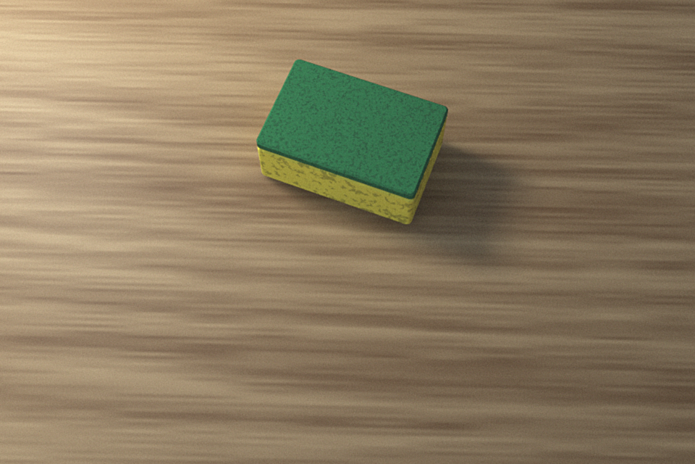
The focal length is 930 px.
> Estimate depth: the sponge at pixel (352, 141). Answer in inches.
approx. 19.0 inches
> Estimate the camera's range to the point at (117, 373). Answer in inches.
approx. 18.4 inches
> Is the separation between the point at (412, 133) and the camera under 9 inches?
no
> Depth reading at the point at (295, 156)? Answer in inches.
approx. 18.8 inches
